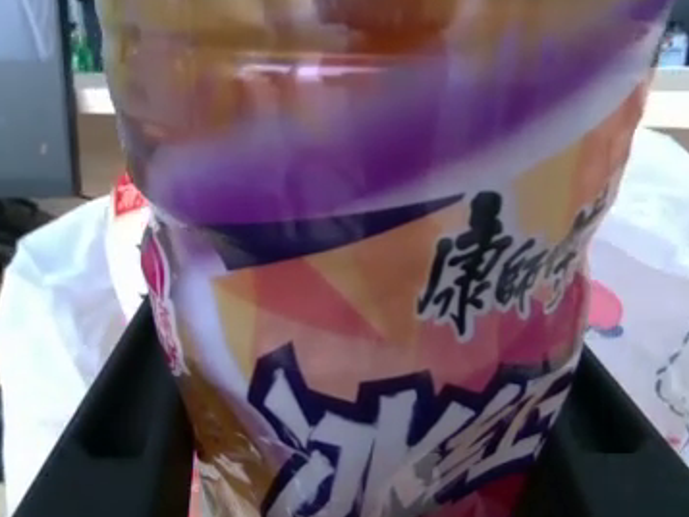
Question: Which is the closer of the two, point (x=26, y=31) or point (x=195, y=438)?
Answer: point (x=195, y=438)

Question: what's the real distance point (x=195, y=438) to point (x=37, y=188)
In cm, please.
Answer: 41.6

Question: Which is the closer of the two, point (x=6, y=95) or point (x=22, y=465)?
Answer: point (x=22, y=465)

